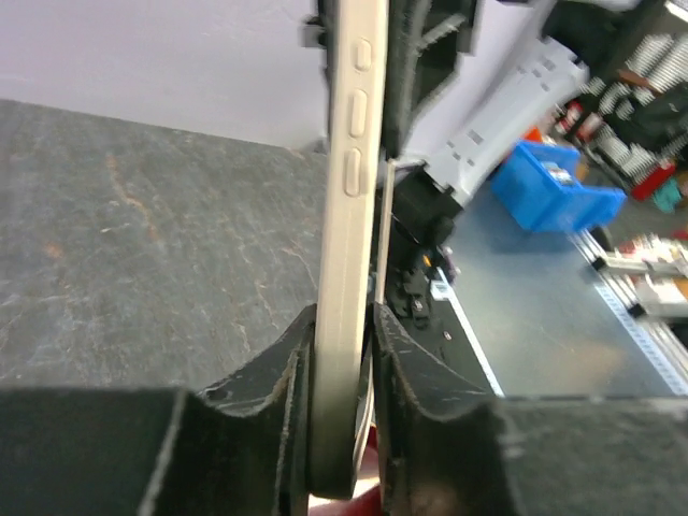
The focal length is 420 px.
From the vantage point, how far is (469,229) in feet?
2.480

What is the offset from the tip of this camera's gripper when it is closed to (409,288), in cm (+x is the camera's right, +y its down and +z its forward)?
(8.1, 2.1, 42.0)

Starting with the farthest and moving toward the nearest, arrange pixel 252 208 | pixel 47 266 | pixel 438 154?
pixel 252 208
pixel 438 154
pixel 47 266

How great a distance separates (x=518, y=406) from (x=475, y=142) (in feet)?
1.590

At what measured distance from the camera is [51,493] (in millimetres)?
31

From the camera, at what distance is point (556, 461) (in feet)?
0.113

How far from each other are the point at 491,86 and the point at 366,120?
81.2cm

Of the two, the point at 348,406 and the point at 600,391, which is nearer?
the point at 348,406

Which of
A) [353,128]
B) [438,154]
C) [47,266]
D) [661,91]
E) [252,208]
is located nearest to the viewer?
[353,128]

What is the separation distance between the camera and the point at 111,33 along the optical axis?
571mm

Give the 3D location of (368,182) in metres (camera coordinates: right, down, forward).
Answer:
(0.004, -0.019, 0.105)

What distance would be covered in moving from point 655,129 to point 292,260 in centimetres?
319.2

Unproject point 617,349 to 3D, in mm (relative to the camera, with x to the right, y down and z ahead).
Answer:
(430, 145, 671)

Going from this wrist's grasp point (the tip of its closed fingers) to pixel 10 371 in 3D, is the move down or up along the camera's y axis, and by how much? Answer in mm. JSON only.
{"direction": "down", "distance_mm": 74}

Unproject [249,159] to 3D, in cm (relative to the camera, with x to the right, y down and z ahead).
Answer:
(-15.8, -15.7, 66.4)

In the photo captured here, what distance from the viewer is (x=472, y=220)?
2.559 ft

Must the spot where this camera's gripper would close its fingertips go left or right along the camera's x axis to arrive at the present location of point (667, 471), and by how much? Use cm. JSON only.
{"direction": "right", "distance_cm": 2.5}

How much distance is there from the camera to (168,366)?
1.300ft

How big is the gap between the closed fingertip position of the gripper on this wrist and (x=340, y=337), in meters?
0.043

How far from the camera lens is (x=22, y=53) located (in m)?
0.560

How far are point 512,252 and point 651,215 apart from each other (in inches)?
113.93

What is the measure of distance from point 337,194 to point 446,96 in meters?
0.775

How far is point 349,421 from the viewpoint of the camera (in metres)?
0.105

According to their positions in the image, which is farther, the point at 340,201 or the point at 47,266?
the point at 47,266

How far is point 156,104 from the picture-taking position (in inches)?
25.73

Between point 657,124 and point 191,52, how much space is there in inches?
125.40

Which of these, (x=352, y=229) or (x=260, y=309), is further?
(x=260, y=309)
